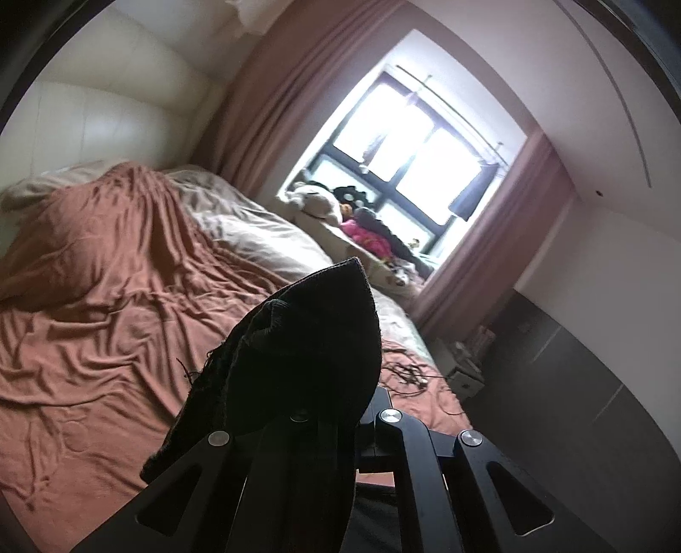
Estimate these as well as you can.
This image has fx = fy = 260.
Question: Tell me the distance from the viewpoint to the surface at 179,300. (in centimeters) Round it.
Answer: The camera is 58 centimeters from the surface at 179,300.

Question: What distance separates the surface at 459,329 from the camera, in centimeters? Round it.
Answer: Looks like 195 centimeters.

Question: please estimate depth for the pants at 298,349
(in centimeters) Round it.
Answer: About 8 centimeters from the camera.

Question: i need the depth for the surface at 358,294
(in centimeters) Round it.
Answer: About 8 centimeters from the camera.

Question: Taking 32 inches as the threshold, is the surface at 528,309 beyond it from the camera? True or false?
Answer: True

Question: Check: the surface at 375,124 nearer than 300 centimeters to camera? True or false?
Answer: True

